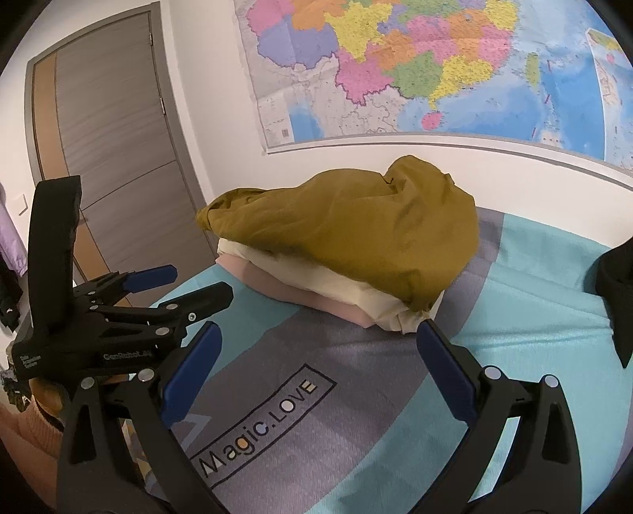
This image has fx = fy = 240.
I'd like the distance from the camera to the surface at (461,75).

22 cm

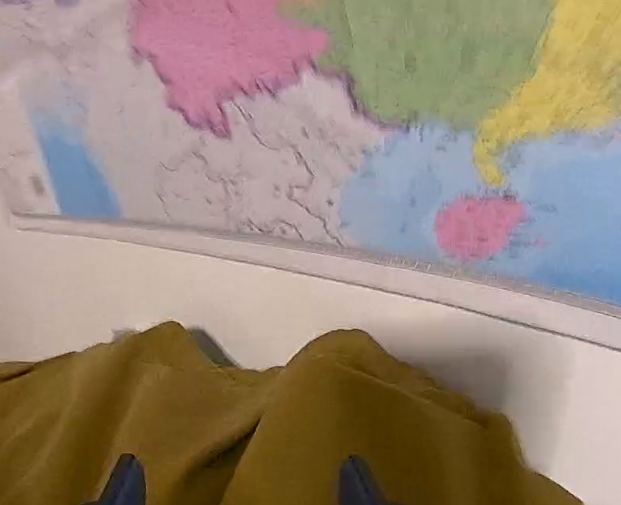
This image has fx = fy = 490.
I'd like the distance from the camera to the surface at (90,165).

35 cm

